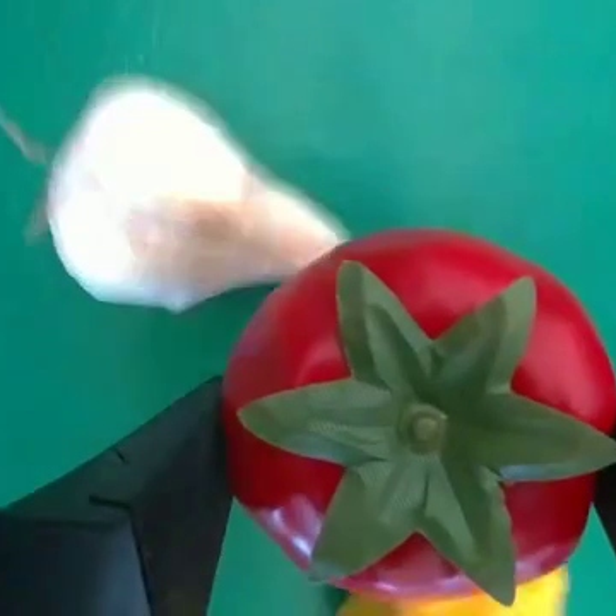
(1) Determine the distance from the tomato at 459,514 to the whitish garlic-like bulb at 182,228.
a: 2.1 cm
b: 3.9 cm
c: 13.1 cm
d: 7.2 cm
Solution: d
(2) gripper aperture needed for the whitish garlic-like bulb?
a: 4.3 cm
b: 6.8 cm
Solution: a
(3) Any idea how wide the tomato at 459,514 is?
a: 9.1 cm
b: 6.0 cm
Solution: b
